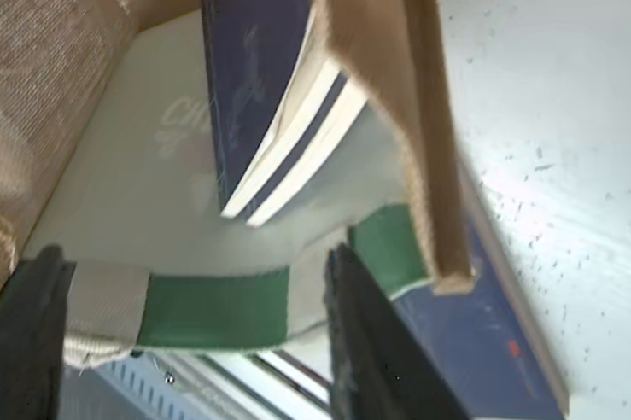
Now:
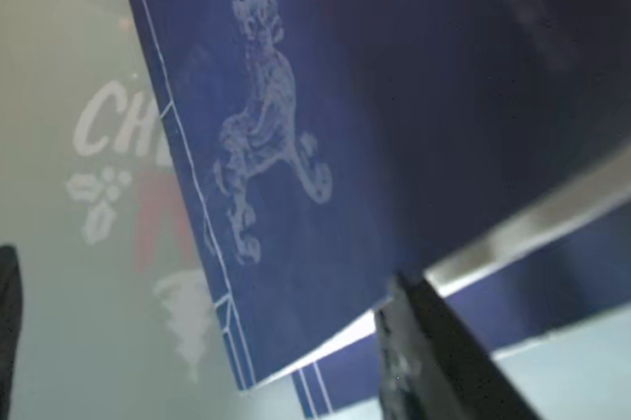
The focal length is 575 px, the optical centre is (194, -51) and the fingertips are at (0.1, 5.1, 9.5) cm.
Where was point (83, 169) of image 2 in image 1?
[163, 130]
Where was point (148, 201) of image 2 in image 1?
[192, 145]
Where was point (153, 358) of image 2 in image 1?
[181, 206]
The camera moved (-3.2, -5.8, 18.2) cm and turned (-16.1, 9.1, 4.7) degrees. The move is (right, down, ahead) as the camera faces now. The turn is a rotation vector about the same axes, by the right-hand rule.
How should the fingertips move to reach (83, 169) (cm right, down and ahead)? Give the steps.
In image 1: (163, 130)
Lens distortion: small
Corrected for the turn = (163, 130) rotated by (16.1, -9.1, -4.7) degrees = (81, -30)
Parallax in y = -30 − 169 = -199 px
Pixels from centre = -30 − (-51) = 21 px
Depth = (focal length × move down − pixels from centre × move ahead) / parallax = (575 × (-5.8) − 21 × 18.2) / (-199) = (-3335 − 382.2) / (-199) = -3717.2 / (-199) = 18.7 cm
Right of the camera ≈ -3.6 cm
Down from the camera ≈ 6.7 cm
Offset = (right, down, depth) − fingertips = (-3.6, 6.7, 18.7) − (0.1, 5.1, 9.5) = (-3.7, 1.6, 9.2) cm
If I closed now, would that point be between the fingertips? no
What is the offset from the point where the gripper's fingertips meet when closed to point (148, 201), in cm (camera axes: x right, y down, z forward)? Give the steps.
In image 1: (192, 145)
Lens distortion: small
Corrected for the turn = (192, 145) rotated by (16.1, -9.1, -4.7) degrees = (111, -19)
Parallax in y = -19 − 201 = -220 px
Pixels from centre = -19 − (-51) = 32 px
Depth = (focal length × move down − pixels from centre × move ahead) / parallax = (575 × (-5.8) − 32 × 18.2) / (-220) = (-3335 − 582.4) / (-220) = -3917.4 / (-220) = 17.8 cm
Right of the camera ≈ -1.5 cm
Down from the camera ≈ 7.3 cm
Offset = (right, down, depth) − fingertips = (-1.5, 7.3, 17.8) − (0.1, 5.1, 9.5) = (-1.6, 2.2, 8.3) cm
If I closed now, would that point be between the fingertips? no
